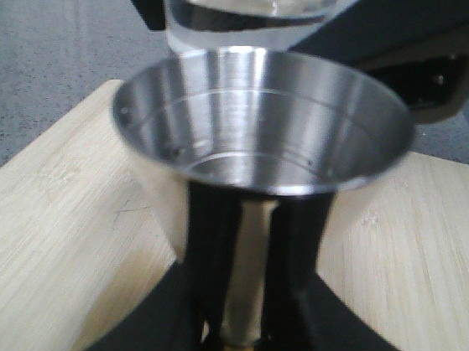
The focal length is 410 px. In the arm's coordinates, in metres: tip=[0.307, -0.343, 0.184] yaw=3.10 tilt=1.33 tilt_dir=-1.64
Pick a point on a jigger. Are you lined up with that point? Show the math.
Jigger: at (245, 138)
Spot straight below the gripper: (239, 268)
Offset right in the picture ≈ -0.005 m
Offset up in the picture ≈ -0.005 m (as if seen from straight overhead; perspective puts the point's pixel above the landing spot)
Picture right, in the arm's axes = (cos(yaw), sin(yaw)) = (cos(3.10), sin(3.10)) = (-0.999, 0.042)
Picture up, in the arm's axes = (-sin(yaw), cos(yaw)) = (-0.042, -0.999)
Move = offset right × picture right + offset up × picture up = -0.005 × (-0.999, 0.042) + (-0.005) × (-0.042, -0.999) = (0.005, 0.005) m
Goal = tip + move = (0.307, -0.343) + (0.005, 0.005) = (0.312, -0.338) m
Length of the move = √(0.005² + 0.005²) = 0.007 m
Lined up (within 0.02 m)? 0.007 < 0.02, so yes
